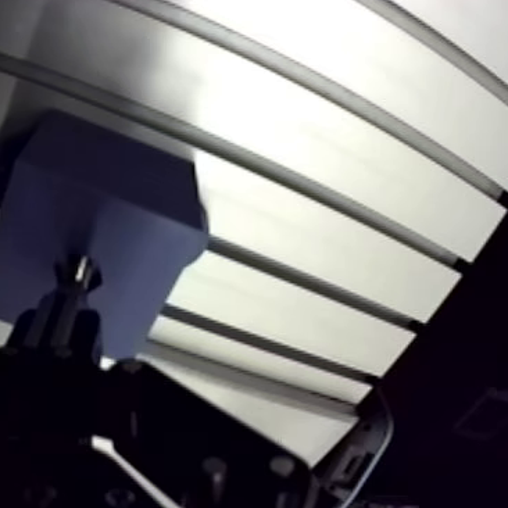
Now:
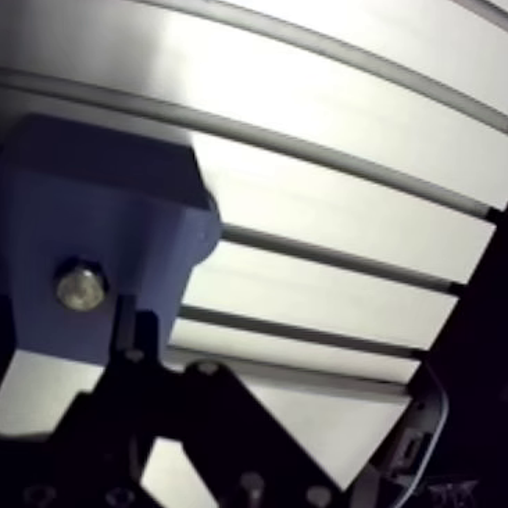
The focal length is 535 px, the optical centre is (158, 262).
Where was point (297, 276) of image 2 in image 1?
[270, 293]
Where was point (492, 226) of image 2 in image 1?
[458, 275]
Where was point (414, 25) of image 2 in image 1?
[416, 84]
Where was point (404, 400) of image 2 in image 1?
[352, 419]
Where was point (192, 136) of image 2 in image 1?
[195, 153]
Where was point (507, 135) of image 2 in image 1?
[486, 195]
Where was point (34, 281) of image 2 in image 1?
[35, 267]
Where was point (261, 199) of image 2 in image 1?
[248, 219]
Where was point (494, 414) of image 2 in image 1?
[444, 445]
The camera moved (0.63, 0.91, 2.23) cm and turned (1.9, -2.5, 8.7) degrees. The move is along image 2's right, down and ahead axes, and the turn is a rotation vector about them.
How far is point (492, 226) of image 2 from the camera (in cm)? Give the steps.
In image 1: (458, 275)
Lens distortion: too large to triangulate
Depth by eye ≈ 26.0 cm
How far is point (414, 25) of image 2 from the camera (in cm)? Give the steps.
In image 1: (416, 84)
Lens distortion: too large to triangulate
Depth by eye ≈ 20.8 cm
